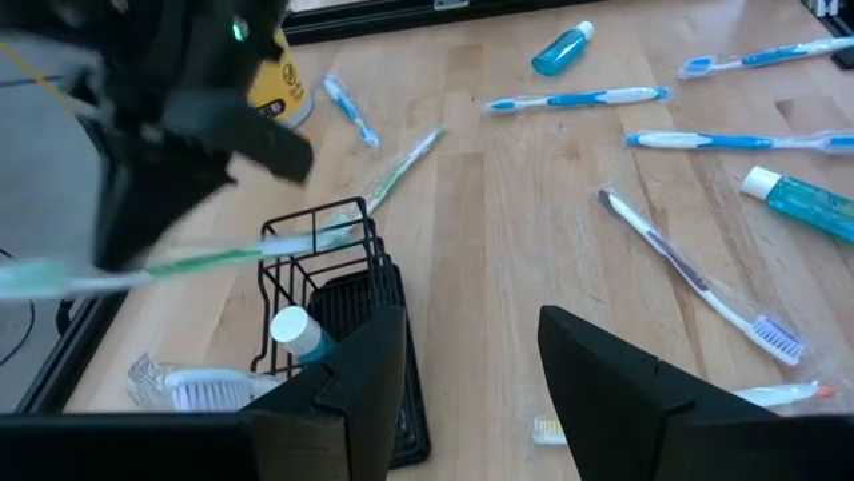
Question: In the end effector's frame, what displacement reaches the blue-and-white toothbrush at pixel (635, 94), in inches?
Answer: 8 to the right, 2 up, 15 forward

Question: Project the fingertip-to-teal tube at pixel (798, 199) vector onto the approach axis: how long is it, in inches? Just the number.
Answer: 9

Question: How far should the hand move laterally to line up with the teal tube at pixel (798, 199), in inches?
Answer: 11 to the right

